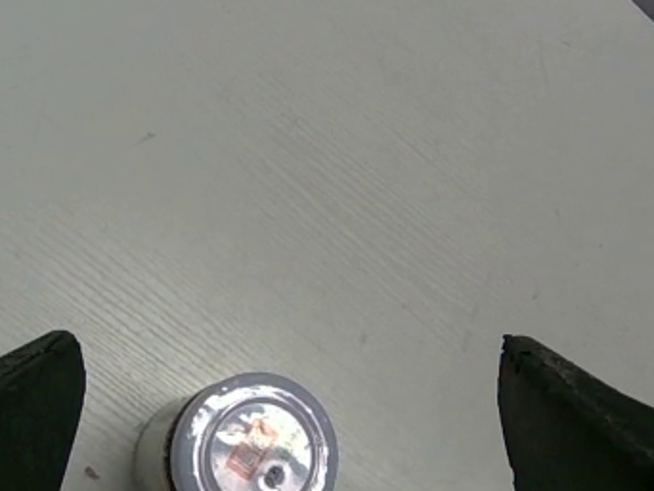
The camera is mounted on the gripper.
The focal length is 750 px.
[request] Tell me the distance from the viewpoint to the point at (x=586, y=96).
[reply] Around 517 mm.
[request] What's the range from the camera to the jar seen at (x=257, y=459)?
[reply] The jar seen at (x=257, y=459) sits about 266 mm away.
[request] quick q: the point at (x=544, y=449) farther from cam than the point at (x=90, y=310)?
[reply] no
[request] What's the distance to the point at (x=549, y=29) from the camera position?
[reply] Its depth is about 522 mm.
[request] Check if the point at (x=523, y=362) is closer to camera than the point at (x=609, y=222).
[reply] yes
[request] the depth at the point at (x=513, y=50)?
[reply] Roughly 503 mm from the viewpoint.
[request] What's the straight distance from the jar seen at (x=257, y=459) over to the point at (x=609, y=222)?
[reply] I'd say 322 mm.
